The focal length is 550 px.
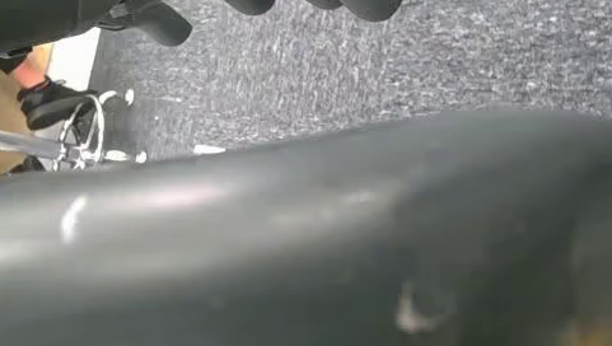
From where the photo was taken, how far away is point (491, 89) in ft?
2.32

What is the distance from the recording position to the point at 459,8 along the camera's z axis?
2.510 ft

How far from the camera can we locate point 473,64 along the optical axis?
28.76 inches

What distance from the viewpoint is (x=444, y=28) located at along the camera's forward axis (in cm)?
77.7

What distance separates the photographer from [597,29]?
24.53 inches

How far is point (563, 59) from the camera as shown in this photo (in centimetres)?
64.5
